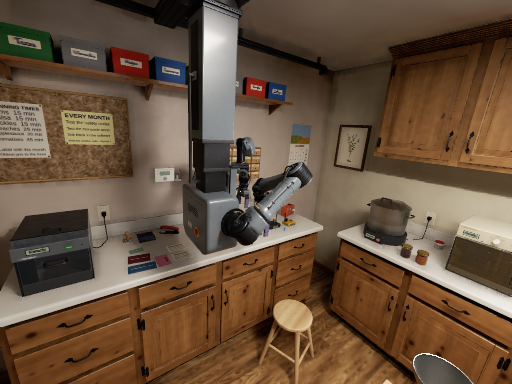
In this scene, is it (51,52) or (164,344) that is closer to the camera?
(51,52)

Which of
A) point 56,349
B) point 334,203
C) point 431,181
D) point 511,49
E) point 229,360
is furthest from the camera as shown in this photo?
point 334,203

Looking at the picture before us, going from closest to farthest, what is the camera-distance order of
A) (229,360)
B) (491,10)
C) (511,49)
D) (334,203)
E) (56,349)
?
(56,349) → (491,10) → (511,49) → (229,360) → (334,203)

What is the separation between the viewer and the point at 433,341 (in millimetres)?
1515

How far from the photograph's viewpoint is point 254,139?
2.20 metres

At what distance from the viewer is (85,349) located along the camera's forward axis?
119.2 cm

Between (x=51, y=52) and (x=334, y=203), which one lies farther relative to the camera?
(x=334, y=203)

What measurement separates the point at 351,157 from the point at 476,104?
3.754 feet

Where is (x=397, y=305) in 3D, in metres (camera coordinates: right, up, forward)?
(1.059, -0.850, 1.702)

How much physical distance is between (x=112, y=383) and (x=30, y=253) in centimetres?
91.5

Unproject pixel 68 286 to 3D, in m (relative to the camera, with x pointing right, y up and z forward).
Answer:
(-0.951, -0.479, 1.153)

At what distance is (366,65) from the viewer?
2.29 metres

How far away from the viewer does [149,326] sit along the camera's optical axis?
4.506 feet

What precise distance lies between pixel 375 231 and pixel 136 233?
191.1 centimetres

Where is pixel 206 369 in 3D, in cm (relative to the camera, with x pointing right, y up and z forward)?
(-36.9, -132.1, 169.2)

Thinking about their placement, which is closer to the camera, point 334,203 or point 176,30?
point 176,30

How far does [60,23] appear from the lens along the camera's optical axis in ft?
4.16

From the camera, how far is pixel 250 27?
1.62 meters

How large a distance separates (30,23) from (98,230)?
123.8 cm

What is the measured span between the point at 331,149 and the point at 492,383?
219.1cm

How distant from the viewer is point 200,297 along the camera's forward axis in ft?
5.05

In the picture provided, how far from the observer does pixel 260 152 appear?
2101 millimetres

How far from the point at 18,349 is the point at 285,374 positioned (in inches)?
62.71
